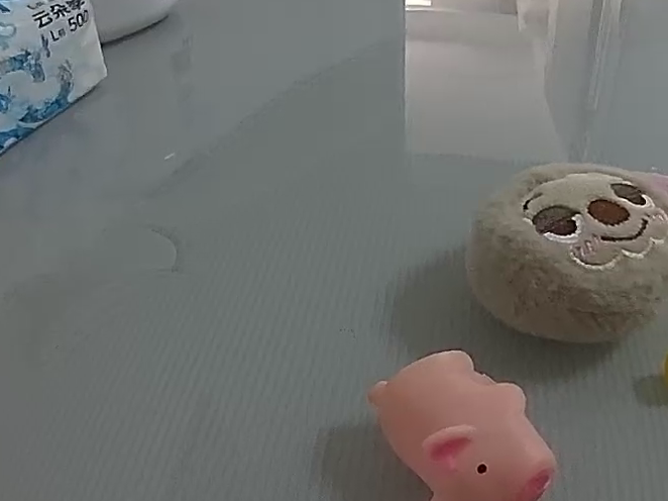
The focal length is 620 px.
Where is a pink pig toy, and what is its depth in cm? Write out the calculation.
Location: (456, 425)
Edges: (405, 464), (524, 411)
Size in the image = √((524 − 405)² + (464 − 411)²) = 130 px
Real size ≈ 3.1 cm
Depth = focal length × real size ÷ size in the image = 620 × 3.1 ÷ 130 = 14.8 cm
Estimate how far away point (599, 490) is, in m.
0.166
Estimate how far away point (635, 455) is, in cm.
17.4
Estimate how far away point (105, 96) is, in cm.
35.4
